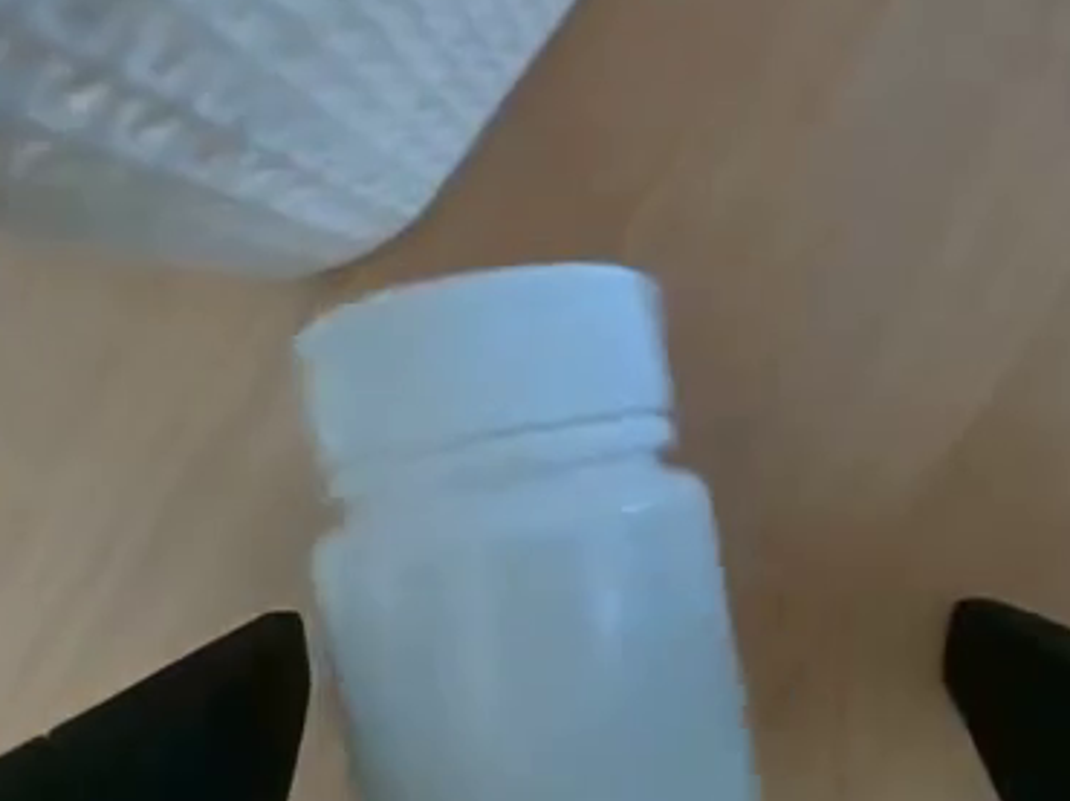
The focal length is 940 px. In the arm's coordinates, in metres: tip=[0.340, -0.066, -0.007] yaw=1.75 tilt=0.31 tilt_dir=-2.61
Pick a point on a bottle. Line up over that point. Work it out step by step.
Bottle: pixel (524, 623)
Where the gripper would land: (623, 634)
Offset right in the picture ≈ -0.008 m
Offset up in the picture ≈ 0.008 m
Picture right, in the arm's axes = (cos(yaw), sin(yaw)) = (cos(1.75), sin(1.75)) = (-0.178, 0.984)
Picture up, in the arm's axes = (-sin(yaw), cos(yaw)) = (-0.984, -0.178)
Move = offset right × picture right + offset up × picture up = -0.008 × (-0.178, 0.984) + 0.008 × (-0.984, -0.178) = (-0.006, -0.009) m
Goal = tip + move = (0.340, -0.066) + (-0.006, -0.009) = (0.334, -0.075) m
Distance to move = √((-0.006)² + (-0.009)²) = 0.011 m
Already lined up (within 0.02 m)? 0.011 < 0.02, so yes
